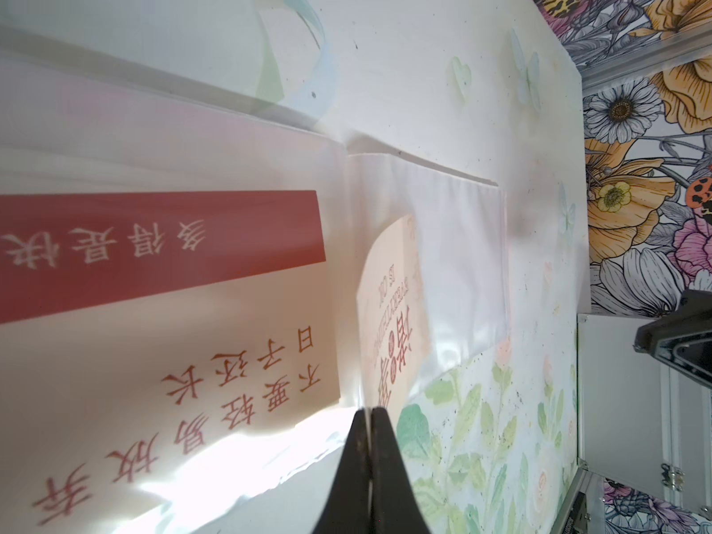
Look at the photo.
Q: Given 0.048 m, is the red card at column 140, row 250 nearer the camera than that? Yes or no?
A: no
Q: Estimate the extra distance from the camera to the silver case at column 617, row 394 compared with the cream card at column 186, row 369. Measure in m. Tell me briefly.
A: 0.366 m more distance.
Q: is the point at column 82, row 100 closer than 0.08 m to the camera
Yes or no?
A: no
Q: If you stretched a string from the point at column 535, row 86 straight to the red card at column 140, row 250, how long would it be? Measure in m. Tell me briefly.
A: I get 0.497 m.
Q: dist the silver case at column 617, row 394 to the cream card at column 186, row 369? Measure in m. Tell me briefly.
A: About 0.637 m, straight-line.
